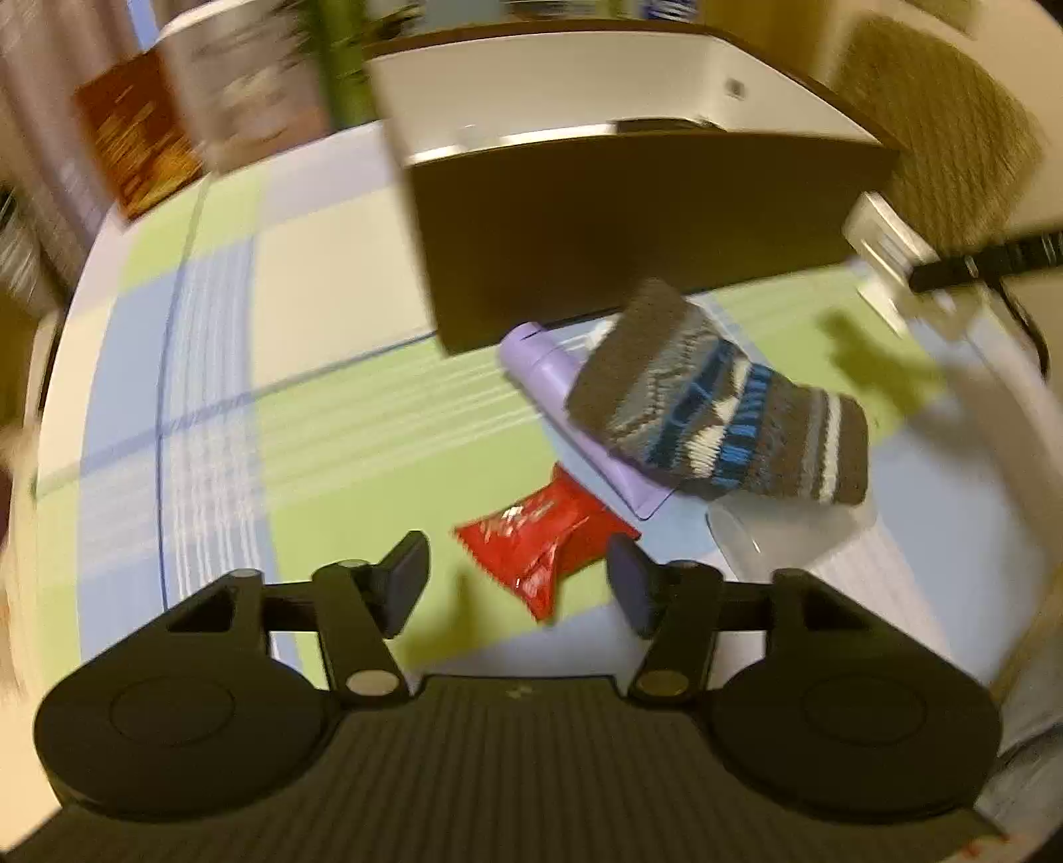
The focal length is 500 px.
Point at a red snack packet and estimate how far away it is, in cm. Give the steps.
Location: (555, 532)
Endpoints: (495, 578), (590, 493)
Apparent size = sqrt((590 - 495)**2 + (578 - 493)**2) = 127 px
Real size ~ 5.0 cm
Distance = focal length * real size / apparent size = 500 * 5.0 / 127 = 19.7 cm
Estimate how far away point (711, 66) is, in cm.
38.4
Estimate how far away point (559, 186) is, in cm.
20.3
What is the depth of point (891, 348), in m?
0.278
